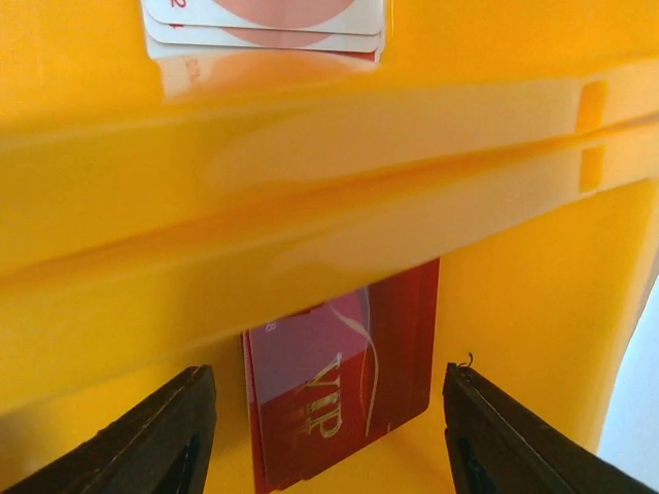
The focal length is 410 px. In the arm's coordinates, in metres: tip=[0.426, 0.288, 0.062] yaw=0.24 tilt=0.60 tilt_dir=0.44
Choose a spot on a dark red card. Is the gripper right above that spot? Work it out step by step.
Dark red card: at (340, 367)
Where the gripper would land: (303, 362)
Gap right in the picture ≈ 0.012 m
Gap up in the picture ≈ -0.006 m
Picture right, in the arm's axes = (cos(yaw), sin(yaw)) = (cos(0.24), sin(0.24)) = (0.971, 0.238)
Picture up, in the arm's axes = (-sin(yaw), cos(yaw)) = (-0.238, 0.971)
Move = gap right · picture right + gap up · picture up = 0.012 · (0.971, 0.238) + (-0.006) · (-0.238, 0.971) = (0.013, -0.003) m
Target = tip + move = (0.426, 0.288) + (0.013, -0.003) = (0.439, 0.285) m
Distance to move = √(0.013² + (-0.003)²) = 0.013 m
Lined up (within 0.02 m)? 0.013 < 0.02, so yes
